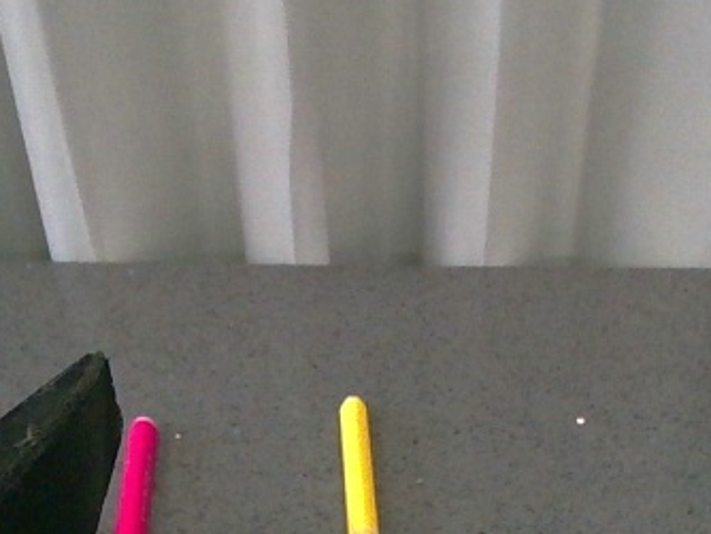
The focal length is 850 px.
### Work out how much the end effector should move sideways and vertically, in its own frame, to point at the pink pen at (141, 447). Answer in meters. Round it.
It's 0.14m to the left and 0.29m down in the gripper's frame.

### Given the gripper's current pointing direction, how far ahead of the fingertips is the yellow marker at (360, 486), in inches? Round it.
About 9in.

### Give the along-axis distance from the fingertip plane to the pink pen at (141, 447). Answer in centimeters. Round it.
About 26cm, forward only.

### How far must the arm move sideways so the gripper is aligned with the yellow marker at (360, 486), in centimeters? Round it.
Around 2cm to the left.

